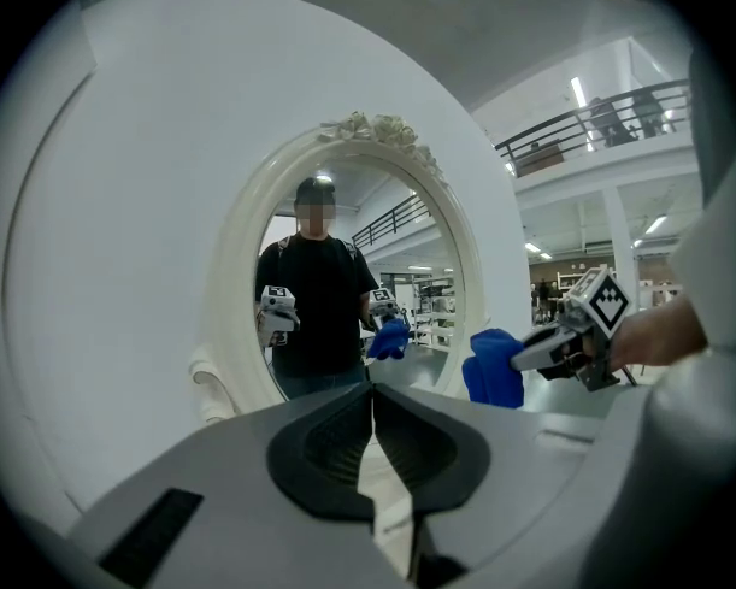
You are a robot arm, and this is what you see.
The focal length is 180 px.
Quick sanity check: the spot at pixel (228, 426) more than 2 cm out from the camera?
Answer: yes
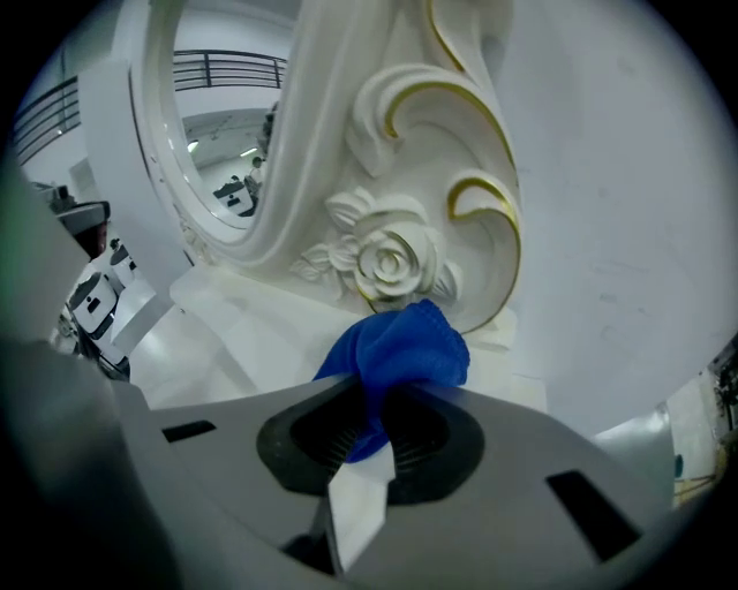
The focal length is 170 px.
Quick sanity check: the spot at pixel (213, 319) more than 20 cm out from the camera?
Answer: yes
